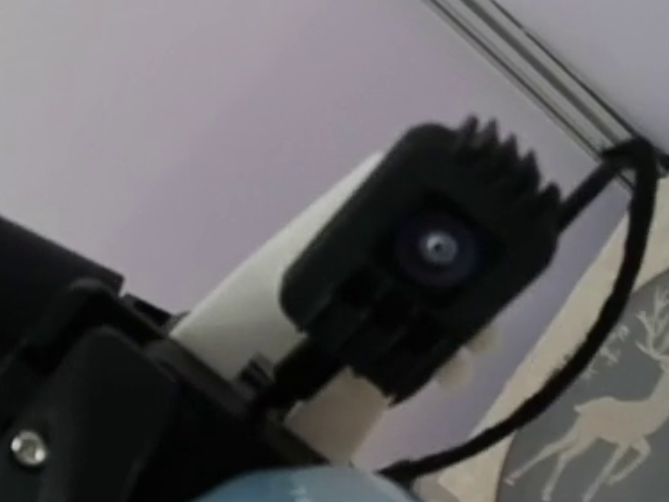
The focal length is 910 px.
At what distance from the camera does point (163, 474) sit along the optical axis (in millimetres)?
173

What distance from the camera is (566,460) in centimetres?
49.9

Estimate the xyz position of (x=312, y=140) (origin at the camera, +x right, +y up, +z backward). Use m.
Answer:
(-0.018, 0.091, -0.741)

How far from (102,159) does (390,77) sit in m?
0.250

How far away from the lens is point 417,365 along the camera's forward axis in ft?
0.593

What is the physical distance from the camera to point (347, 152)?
2.455 feet

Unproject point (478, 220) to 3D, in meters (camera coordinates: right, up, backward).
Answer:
(0.026, 0.006, -0.166)

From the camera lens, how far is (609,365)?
0.529m

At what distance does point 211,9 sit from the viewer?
28.53 inches

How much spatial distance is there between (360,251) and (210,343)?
0.193ft

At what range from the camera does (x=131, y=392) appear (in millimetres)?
161

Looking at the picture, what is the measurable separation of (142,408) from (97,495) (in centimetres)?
2.1

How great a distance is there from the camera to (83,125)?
0.693m

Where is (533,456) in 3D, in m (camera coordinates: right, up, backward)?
(0.116, -0.119, -0.519)

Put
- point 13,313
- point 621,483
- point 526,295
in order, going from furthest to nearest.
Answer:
point 526,295
point 621,483
point 13,313

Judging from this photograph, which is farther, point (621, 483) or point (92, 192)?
point (92, 192)

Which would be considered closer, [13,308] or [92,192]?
[13,308]

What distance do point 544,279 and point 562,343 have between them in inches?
4.00

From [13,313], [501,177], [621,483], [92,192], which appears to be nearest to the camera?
[501,177]

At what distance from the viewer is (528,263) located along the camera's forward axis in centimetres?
16.8

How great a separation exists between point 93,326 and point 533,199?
0.314 ft

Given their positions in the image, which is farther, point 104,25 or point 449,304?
point 104,25

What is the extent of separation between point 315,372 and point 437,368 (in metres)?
0.034
